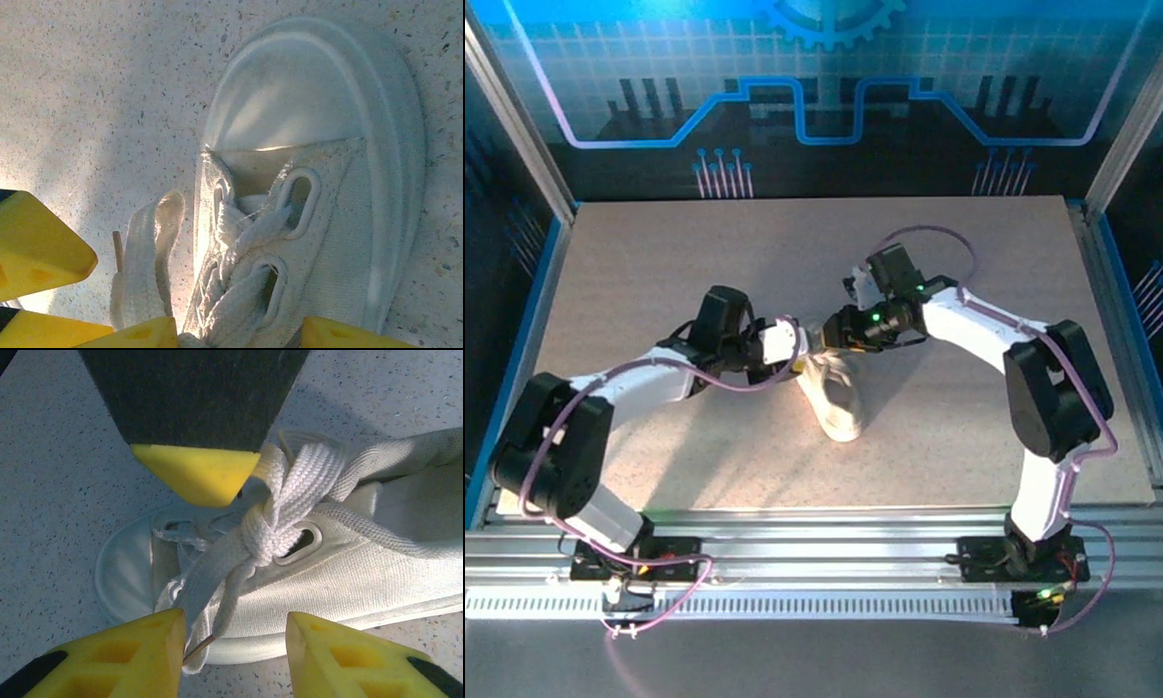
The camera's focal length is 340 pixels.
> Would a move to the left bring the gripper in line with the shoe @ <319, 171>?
no
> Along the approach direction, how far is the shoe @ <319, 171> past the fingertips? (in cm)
approx. 3.3 cm
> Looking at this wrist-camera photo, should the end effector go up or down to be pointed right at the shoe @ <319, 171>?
up
